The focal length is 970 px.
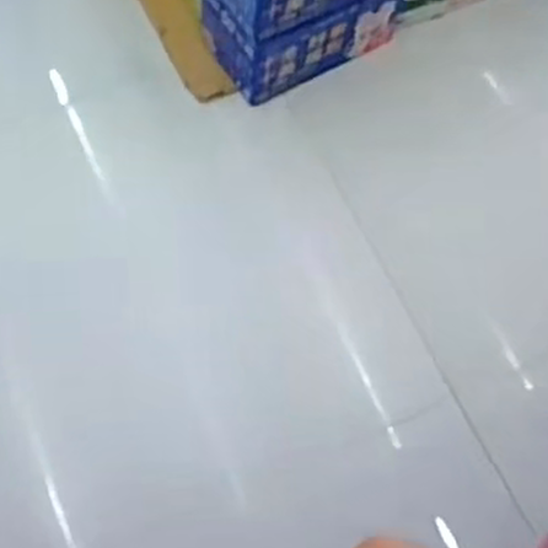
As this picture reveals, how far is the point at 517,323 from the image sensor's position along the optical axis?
2424 millimetres

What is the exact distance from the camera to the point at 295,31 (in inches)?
63.67

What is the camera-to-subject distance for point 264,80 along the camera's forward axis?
5.575 ft

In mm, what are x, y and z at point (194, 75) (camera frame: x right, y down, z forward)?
(-145, -361, 1741)

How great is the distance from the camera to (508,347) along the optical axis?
2.46 meters

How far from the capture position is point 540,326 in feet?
7.86

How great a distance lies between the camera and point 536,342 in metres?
2.41

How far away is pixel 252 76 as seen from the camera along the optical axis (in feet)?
5.54

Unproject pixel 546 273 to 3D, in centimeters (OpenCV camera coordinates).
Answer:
(64.0, -0.4, 234.1)

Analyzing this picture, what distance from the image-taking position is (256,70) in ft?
5.47

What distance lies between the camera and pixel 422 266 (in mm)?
2468

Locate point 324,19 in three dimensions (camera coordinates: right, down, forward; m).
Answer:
(0.086, -0.433, 1.636)
